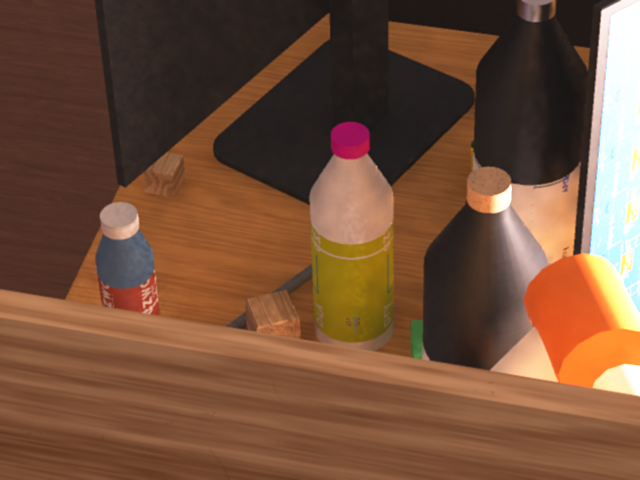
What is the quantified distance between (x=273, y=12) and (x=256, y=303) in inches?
9.69

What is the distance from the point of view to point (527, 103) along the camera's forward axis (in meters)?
1.564

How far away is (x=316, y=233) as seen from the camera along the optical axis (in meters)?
1.627

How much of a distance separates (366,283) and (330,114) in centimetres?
31.0

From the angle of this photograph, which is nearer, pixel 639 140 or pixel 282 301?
pixel 639 140

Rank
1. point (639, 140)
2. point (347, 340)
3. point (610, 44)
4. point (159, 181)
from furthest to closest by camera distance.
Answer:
1. point (159, 181)
2. point (347, 340)
3. point (639, 140)
4. point (610, 44)

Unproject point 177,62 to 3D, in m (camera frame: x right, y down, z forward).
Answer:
(-0.114, -0.142, 1.625)

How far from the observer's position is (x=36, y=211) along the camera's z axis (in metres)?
2.981

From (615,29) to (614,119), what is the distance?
8.2cm

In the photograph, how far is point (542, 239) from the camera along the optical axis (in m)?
1.660

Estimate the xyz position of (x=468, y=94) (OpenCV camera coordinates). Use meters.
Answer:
(0.141, -0.138, 1.930)

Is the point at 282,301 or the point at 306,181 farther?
the point at 306,181

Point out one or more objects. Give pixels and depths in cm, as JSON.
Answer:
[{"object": "bottle", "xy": [534, 121], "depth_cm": 157.2}, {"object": "block", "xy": [165, 175], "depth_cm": 183.1}]

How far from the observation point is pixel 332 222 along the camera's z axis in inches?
63.08

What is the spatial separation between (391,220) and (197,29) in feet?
0.715

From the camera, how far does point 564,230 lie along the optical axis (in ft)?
5.472

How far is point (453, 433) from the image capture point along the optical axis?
1.046 metres

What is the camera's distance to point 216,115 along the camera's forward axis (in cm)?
193.3
